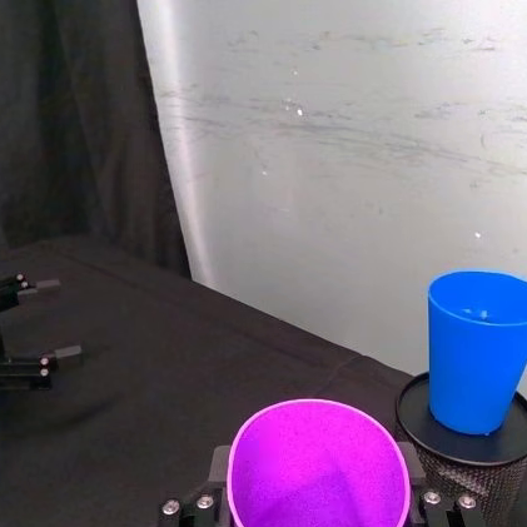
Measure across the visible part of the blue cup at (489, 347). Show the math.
Actual size: about 9.4 cm
Endpoints: (489, 272), (489, 432)
Size in the image = 432 - 272 = 160 px
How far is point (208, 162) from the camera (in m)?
1.008
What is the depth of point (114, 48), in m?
0.835
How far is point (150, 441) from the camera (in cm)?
42.2
